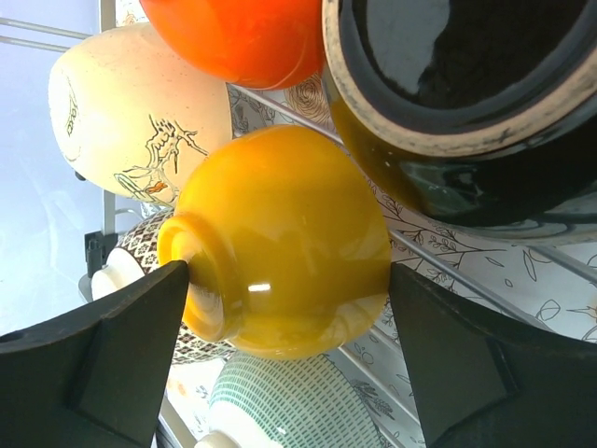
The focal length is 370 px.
Of point [470, 19] and point [26, 301], which is a longer way from the camera? Use a full sentence.
In terms of distance to the camera, between point [470, 19] and point [26, 301] the larger belongs to point [26, 301].
distance point [53, 339] and point [446, 398]
Give it in cm. Round it. Use a full sentence.
A string stretched from point [53, 339] to point [446, 398] would measure 9 centimeters.
Who is nearer to the camera, point [446, 398] or point [53, 339]? Use a full sentence.
The nearer to the camera, of point [446, 398] and point [53, 339], is point [53, 339].
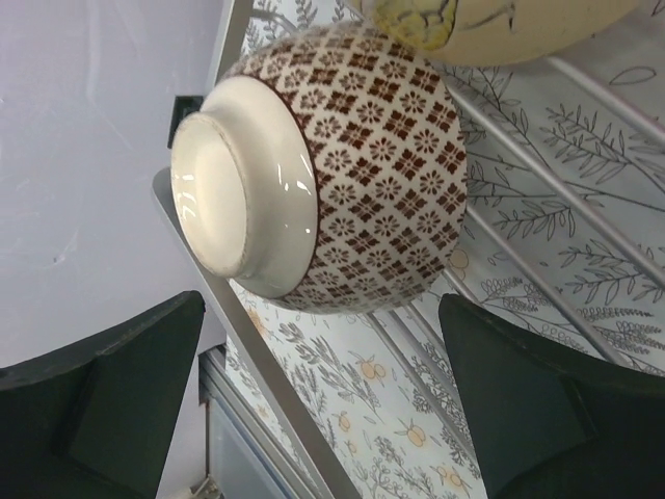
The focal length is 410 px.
Of point [57, 220] and point [418, 209], which is a longer way from the camera? Use a full sentence.
In terms of distance to the camera, between point [57, 220] and point [418, 209] the larger belongs to point [57, 220].
distance point [606, 148] and point [349, 71]
Give it in cm. Round it. Use a full sentence.
A string stretched from point [606, 148] to point [349, 71] would measure 9 centimeters.
Who is nearer to the camera, point [606, 148] or point [222, 320]? Use a full sentence.
The nearer to the camera, of point [606, 148] and point [222, 320], is point [606, 148].
